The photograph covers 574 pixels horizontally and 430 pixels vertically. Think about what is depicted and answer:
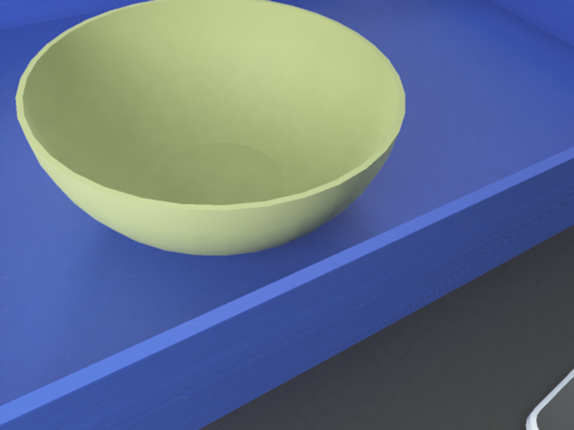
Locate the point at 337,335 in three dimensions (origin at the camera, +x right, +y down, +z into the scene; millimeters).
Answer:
(24, 56, 250)

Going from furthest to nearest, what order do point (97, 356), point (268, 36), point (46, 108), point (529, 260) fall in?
point (268, 36)
point (529, 260)
point (46, 108)
point (97, 356)

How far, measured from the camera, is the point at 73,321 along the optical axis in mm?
265

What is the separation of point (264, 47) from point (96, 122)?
0.400 ft

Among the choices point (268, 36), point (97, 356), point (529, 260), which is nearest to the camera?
point (97, 356)

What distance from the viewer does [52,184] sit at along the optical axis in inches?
13.01

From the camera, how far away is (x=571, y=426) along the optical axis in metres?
0.238

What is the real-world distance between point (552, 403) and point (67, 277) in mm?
245

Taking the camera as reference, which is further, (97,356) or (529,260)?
(529,260)

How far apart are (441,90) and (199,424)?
0.323 m

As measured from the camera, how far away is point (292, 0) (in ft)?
1.752

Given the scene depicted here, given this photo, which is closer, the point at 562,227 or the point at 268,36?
the point at 562,227

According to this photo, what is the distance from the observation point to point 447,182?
0.356 metres

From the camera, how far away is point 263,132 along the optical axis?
368mm

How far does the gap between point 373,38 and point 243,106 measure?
0.180 meters

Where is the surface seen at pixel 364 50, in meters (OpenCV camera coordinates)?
(0.047, -0.099, 0.322)

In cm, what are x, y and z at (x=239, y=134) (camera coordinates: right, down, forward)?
(-3.3, -5.5, 36.7)

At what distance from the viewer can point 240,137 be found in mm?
366

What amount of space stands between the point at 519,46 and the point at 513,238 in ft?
0.915

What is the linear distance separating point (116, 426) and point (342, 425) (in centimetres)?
9.9

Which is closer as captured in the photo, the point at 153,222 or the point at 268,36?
the point at 153,222

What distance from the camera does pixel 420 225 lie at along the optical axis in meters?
0.225

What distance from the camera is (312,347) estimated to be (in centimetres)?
24.3
